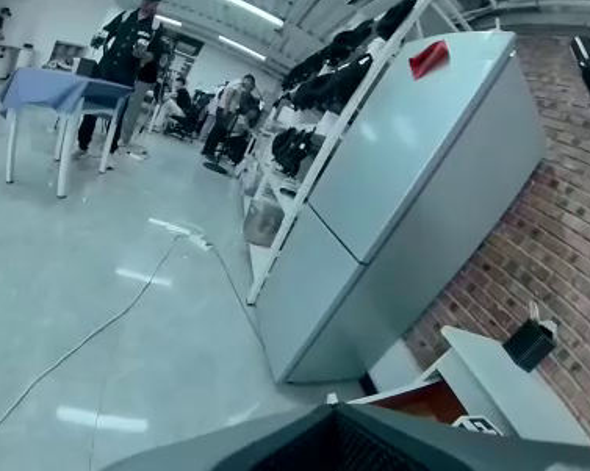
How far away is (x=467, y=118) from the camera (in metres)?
0.540

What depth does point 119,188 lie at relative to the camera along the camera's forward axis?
6.101 feet

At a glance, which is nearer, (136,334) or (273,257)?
(136,334)

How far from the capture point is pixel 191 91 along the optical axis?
457.2cm

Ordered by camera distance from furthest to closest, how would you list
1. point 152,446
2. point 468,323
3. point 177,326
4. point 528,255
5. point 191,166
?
point 191,166, point 177,326, point 468,323, point 528,255, point 152,446

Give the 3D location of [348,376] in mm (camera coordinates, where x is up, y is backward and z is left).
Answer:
(-734, -1068, -270)

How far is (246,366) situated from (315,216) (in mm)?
726

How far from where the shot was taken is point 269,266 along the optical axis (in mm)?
1257

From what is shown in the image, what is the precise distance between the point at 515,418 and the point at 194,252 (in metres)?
1.705

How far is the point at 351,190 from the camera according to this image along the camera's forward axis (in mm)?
837

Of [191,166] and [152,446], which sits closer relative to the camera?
[152,446]

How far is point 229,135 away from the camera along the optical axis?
4455 millimetres

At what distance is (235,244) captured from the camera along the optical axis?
1893mm

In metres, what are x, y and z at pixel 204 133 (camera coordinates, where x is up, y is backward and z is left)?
(2.293, -5.189, 2.014)

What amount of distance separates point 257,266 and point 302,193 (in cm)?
56.6

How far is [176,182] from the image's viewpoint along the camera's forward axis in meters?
2.560

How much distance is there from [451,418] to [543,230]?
826mm

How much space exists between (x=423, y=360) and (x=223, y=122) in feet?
14.892

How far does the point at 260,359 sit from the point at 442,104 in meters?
1.208

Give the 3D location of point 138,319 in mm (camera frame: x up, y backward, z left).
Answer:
(-333, -904, 691)

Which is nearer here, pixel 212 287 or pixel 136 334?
pixel 136 334

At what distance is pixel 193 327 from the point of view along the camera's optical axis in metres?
1.006

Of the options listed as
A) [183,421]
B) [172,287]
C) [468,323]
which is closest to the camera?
[183,421]
